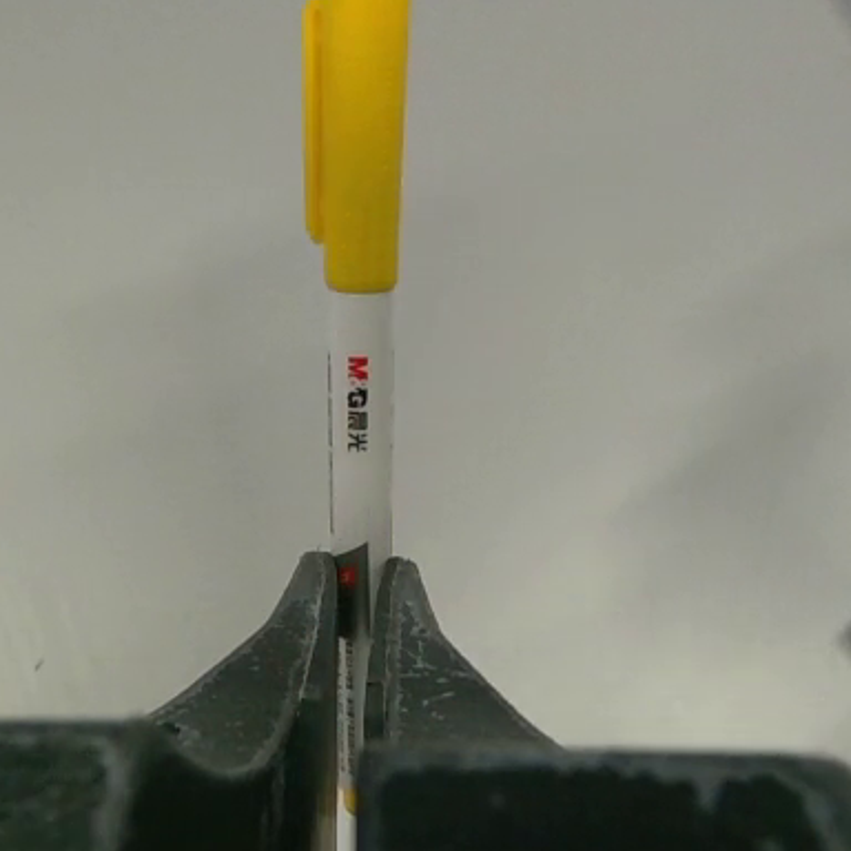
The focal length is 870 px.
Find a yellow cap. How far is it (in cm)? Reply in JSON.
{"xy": [355, 21], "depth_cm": 10.8}
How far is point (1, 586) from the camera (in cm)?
29.6
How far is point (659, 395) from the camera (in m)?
0.402
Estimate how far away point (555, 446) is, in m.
0.377
